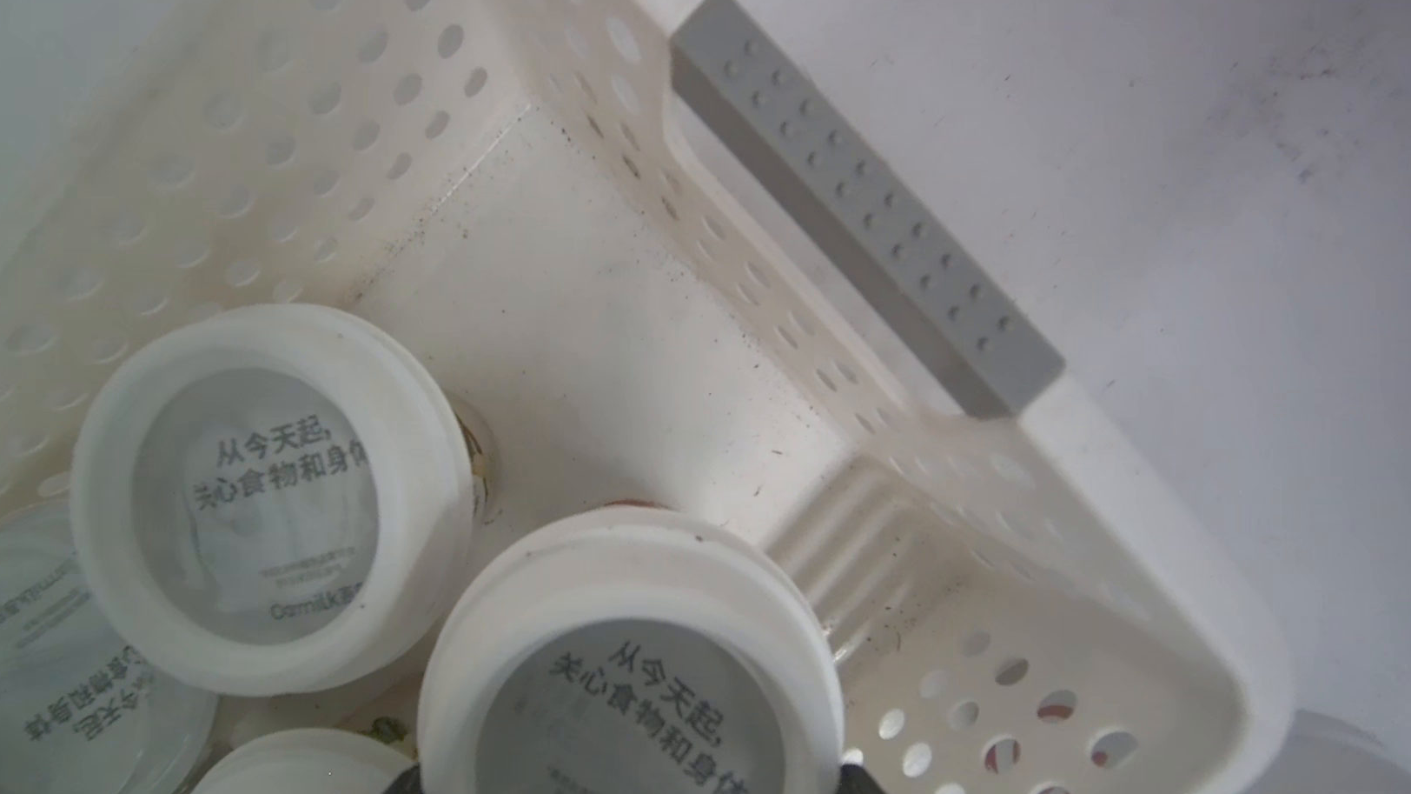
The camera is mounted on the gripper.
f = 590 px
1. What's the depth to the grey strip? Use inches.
3.7
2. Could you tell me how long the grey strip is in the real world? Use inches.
3.1
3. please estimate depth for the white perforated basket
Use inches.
5.8
